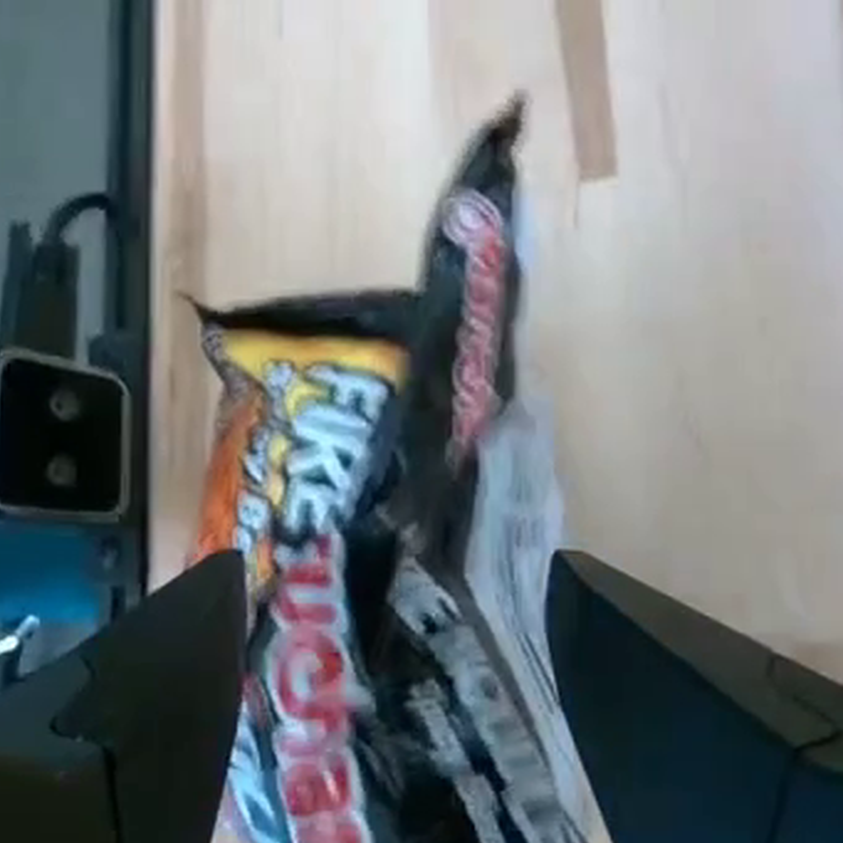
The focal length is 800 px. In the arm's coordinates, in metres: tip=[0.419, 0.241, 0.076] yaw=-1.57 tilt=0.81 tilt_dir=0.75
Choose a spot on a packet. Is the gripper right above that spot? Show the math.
Packet: at (367, 569)
Spot straight below the gripper: (433, 587)
Offset right in the image ≈ -0.009 m
Offset up in the image ≈ 0.003 m
Image right, in the arm's axes = (cos(yaw), sin(yaw)) = (cos(-1.57), sin(-1.57)) = (0.001, -1.000)
Image up, in the arm's axes = (-sin(yaw), cos(yaw)) = (1.000, 0.001)
Move = offset right * image right + offset up * image up = -0.009 * (0.001, -1.000) + 0.003 * (1.000, 0.001) = (0.003, 0.009) m
Goal = tip + move = (0.419, 0.241) + (0.003, 0.009) = (0.422, 0.250) m
Length of the move = sqrt(0.003^2 + 0.009^2) = 0.009 m
Lined up (within 0.02 m)? 0.009 < 0.02, so yes
